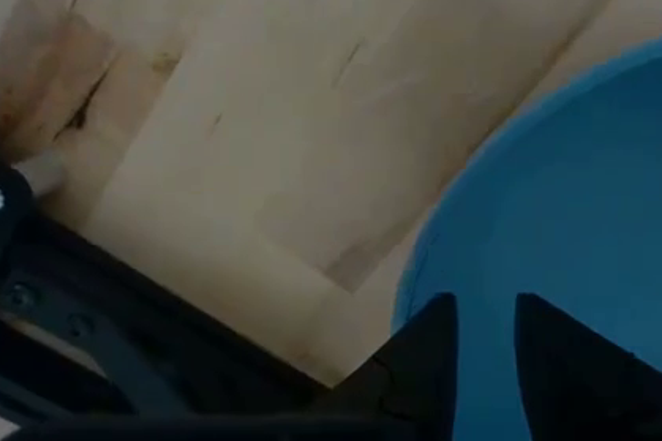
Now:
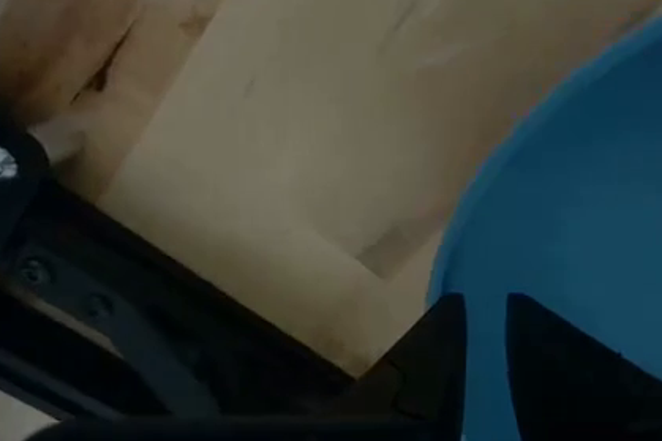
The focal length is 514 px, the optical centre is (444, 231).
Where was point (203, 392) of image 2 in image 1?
[180, 403]
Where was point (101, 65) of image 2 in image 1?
[80, 105]
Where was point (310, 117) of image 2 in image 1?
[273, 146]
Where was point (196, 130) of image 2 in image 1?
[169, 161]
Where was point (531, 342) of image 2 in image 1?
on the gripper
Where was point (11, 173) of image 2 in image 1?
out of view
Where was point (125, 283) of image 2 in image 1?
[106, 304]
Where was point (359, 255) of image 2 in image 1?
[325, 270]
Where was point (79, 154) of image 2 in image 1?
[61, 186]
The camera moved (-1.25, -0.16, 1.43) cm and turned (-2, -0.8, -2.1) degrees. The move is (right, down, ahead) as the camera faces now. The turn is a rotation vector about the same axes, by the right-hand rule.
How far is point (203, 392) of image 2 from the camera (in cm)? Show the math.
Same point in image 1: (180, 403)
Lens distortion: small
With the camera's turn undone = (180, 403) rotated by (2, 0.8, 2.1) degrees = (186, 373)
Disparity in y = 373 - 392 = -19 px
Pixels from centre = 373 - 231 = 142 px
Depth = (focal length * move down - pixels from centre * move ahead) / disparity = (514 * (-0.16) - 142 * 1.43) / (-19) = (-82.24 - 203.06) / (-19) = -285.3 / (-19) = 15.0 cm
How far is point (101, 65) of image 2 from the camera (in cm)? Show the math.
Same point in image 1: (80, 105)
Lens distortion: small
With the camera's turn undone = (80, 105) rotated by (2, 0.8, 2.1) degrees = (92, 74)
Disparity in x = 92 - 101 = -9 px, too small to triangulate
Depth ~ 14.7 cm
